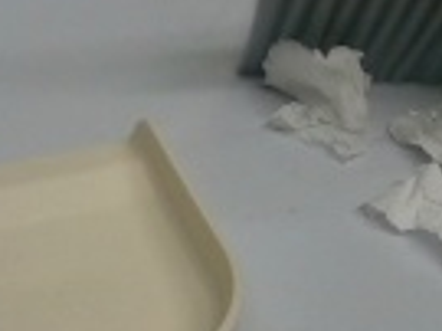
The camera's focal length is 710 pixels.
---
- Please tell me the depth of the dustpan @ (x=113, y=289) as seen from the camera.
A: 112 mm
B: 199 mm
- B: 199 mm
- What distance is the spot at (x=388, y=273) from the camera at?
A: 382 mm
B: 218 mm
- B: 218 mm
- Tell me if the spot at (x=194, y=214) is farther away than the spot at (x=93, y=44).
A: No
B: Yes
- A: No
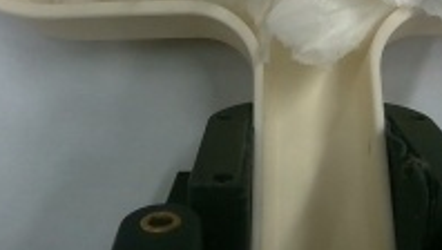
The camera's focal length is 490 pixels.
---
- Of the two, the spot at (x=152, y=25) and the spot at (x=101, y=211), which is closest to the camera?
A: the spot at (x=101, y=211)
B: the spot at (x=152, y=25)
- B: the spot at (x=152, y=25)
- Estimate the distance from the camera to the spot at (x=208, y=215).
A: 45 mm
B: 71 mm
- B: 71 mm
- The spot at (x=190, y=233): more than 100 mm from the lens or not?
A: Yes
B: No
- B: No
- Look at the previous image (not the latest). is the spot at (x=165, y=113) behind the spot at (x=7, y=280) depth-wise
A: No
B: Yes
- B: Yes
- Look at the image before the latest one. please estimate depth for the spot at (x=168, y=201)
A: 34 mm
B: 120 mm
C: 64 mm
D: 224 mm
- D: 224 mm
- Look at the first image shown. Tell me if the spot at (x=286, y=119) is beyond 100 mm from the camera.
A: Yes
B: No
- A: Yes
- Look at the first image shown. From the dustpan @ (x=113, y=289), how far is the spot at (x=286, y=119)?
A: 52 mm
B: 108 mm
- B: 108 mm
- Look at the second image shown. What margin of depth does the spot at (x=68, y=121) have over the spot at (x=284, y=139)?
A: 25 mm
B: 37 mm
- B: 37 mm
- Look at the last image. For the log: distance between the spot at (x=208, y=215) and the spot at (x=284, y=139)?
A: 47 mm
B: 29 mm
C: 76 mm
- B: 29 mm
